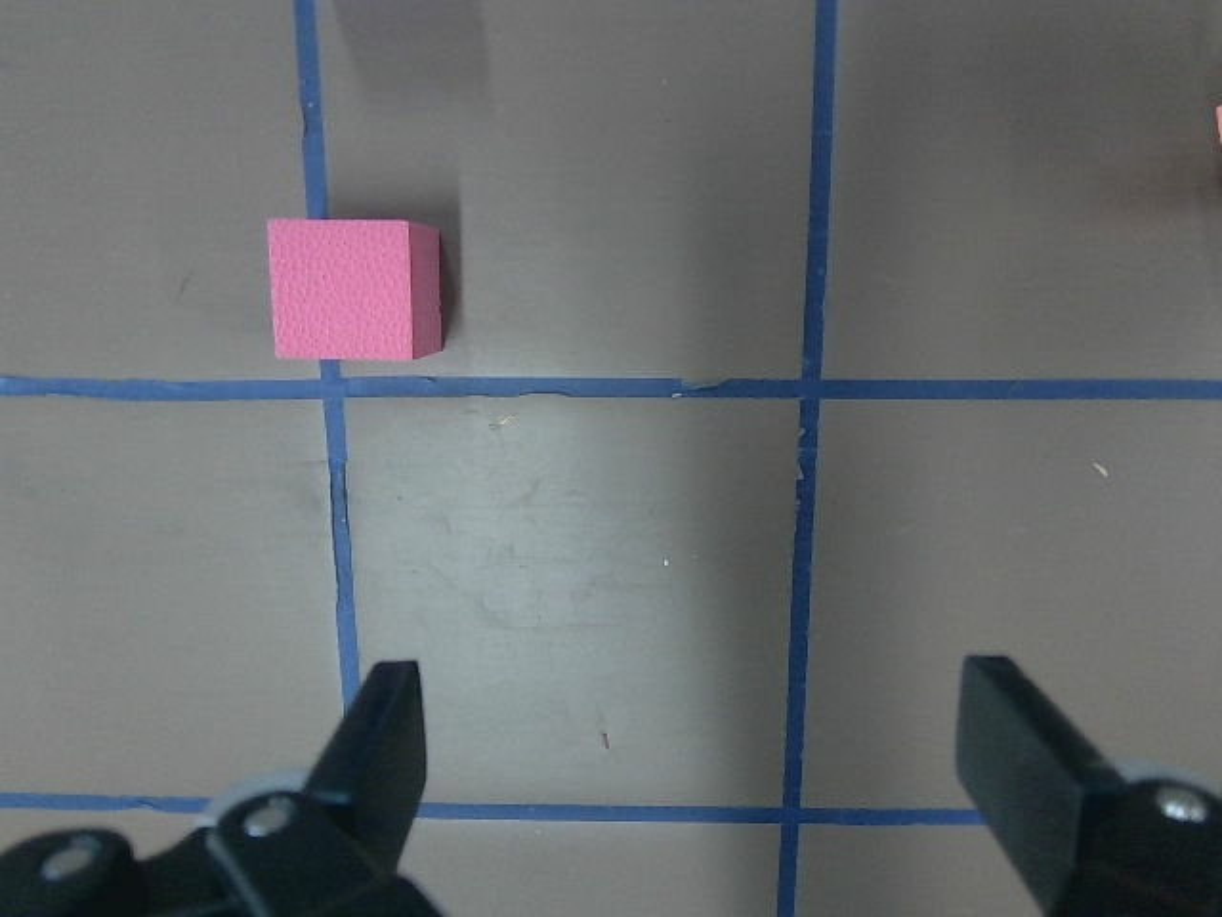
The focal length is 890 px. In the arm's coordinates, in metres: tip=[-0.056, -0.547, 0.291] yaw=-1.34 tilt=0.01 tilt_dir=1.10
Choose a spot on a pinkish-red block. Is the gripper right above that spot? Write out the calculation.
Pinkish-red block: pixel (356, 289)
Going straight down, the gripper lands at: (667, 416)
Offset right in the picture ≈ -0.132 m
Offset up in the picture ≈ 0.066 m
Picture right, in the arm's axes = (cos(yaw), sin(yaw)) = (cos(-1.34), sin(-1.34)) = (0.229, -0.973)
Picture up, in the arm's axes = (-sin(yaw), cos(yaw)) = (0.973, 0.229)
Move = offset right × picture right + offset up × picture up = -0.132 × (0.229, -0.973) + 0.066 × (0.973, 0.229) = (0.034, 0.144) m
New position = tip + move = (-0.056, -0.547) + (0.034, 0.144) = (-0.022, -0.403) m
Length of the move = √(0.034² + 0.144²) = 0.148 m
Lined up (within 0.02 m)? 0.148 ≥ 0.02, so no
